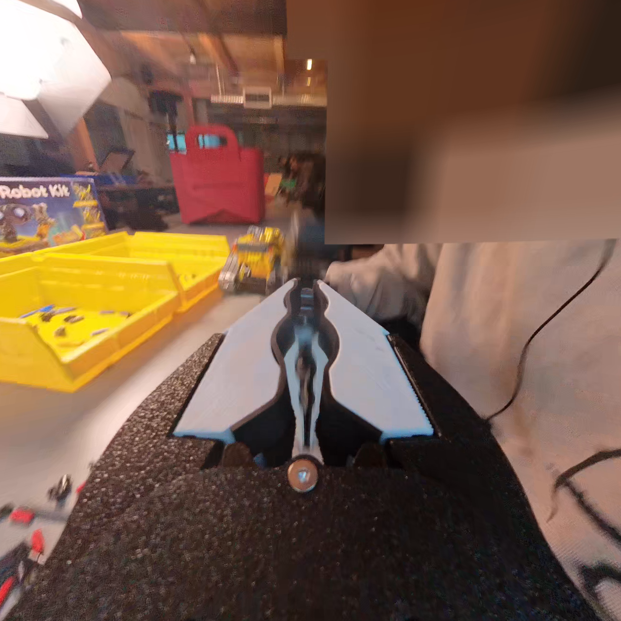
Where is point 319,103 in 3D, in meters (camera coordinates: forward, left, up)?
(4.984, -0.164, 3.950)

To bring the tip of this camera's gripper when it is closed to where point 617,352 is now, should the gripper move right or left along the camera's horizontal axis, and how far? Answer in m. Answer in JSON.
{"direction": "right", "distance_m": 0.167}

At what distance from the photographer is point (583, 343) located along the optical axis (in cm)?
15.7

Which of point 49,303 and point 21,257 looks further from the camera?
point 49,303

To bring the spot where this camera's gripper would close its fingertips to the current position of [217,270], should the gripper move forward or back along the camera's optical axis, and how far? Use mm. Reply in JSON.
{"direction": "forward", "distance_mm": 422}

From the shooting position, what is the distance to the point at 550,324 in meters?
0.177

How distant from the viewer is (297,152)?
4940 millimetres

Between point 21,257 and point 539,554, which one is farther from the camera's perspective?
point 21,257

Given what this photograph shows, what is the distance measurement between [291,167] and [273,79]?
2.441 metres

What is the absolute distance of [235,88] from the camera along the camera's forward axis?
4871 mm

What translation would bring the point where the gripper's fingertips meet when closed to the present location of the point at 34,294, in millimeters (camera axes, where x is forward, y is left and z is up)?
(327, 509, 16)

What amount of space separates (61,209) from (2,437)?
0.481m

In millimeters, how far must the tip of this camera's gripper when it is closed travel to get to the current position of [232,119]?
6232

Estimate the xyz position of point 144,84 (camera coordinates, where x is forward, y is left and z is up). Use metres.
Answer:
(4.571, 2.908, 3.964)

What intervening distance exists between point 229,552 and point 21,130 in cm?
81.7

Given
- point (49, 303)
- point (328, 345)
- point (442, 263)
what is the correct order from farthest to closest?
point (49, 303) > point (442, 263) > point (328, 345)

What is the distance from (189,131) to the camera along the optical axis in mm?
899

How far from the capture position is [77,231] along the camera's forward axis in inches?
22.30

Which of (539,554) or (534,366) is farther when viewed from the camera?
(534,366)

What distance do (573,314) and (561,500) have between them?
111mm

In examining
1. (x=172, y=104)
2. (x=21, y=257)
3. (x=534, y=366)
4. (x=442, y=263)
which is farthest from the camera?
(x=172, y=104)

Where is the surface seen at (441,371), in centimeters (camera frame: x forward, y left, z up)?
(28.2, -14.2, -6.6)

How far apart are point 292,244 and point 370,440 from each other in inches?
6.38

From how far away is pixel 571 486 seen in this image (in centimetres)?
15.0

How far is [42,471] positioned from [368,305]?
38.4 cm

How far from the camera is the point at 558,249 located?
0.579ft

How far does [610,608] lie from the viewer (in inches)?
5.20
